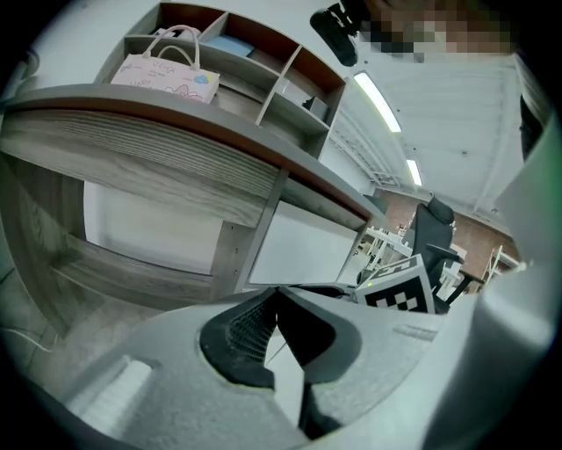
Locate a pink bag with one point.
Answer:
[167, 70]

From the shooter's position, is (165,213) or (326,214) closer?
(326,214)

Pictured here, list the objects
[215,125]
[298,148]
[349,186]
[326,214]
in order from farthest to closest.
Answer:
[326,214] > [349,186] > [298,148] > [215,125]

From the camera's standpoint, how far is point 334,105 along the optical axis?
0.434m

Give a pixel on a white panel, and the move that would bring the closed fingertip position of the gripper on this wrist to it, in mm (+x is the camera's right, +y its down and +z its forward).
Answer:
[307, 250], offset (38, -9, 92)

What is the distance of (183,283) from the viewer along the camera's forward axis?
0.376m

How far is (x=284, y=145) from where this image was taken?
0.296 feet

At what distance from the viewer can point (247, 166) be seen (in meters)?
0.125

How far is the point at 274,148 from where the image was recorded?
88mm

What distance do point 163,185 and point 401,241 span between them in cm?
248.9

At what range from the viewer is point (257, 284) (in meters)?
0.185

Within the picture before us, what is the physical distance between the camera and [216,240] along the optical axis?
485 millimetres

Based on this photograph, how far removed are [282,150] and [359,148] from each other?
13.915ft

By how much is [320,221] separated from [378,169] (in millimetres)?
4924

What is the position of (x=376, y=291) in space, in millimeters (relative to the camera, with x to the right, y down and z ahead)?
(86, 61, 94)

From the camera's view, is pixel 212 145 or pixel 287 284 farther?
pixel 287 284

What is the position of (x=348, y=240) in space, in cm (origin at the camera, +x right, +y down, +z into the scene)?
(13.6, 3.4, 24.0)

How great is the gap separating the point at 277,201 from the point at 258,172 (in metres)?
0.041

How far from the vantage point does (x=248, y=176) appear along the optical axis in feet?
0.426
